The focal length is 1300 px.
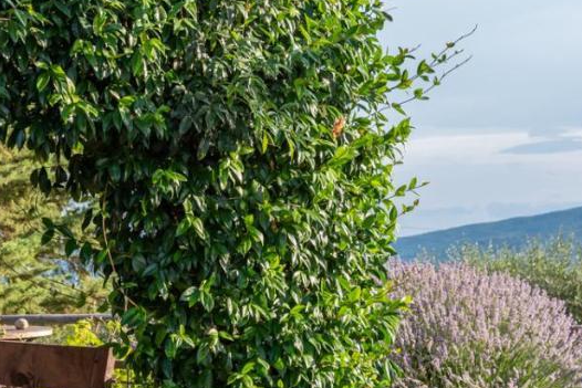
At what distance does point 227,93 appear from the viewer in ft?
16.7

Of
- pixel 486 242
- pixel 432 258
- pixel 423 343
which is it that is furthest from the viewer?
pixel 486 242

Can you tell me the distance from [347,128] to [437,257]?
7638 millimetres

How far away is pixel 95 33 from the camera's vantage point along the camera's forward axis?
16.2ft

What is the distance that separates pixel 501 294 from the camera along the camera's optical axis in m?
10.8

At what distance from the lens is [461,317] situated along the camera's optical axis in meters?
10.5

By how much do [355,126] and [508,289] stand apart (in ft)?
18.2

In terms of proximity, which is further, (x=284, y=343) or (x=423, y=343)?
(x=423, y=343)

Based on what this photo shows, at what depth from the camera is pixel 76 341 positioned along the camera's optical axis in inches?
279

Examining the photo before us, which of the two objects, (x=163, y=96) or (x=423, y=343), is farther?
(x=423, y=343)

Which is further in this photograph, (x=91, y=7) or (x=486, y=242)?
(x=486, y=242)

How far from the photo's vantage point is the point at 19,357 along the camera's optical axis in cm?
638

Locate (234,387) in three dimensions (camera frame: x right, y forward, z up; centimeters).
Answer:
(-23, 517, -77)

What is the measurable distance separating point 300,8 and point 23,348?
88.5 inches

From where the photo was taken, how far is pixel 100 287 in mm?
21849

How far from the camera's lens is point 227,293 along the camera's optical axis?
5.18m

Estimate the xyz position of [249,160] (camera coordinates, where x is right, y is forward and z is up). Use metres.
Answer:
(-0.17, 5.33, 0.14)

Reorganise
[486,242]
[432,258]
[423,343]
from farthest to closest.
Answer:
1. [486,242]
2. [432,258]
3. [423,343]

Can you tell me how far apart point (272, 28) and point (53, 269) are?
55.5ft

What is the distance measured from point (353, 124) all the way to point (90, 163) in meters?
1.19

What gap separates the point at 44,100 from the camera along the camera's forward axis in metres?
4.84

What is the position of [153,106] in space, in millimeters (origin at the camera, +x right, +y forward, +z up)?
(-535, 5051, 339)

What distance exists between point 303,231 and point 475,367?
512cm
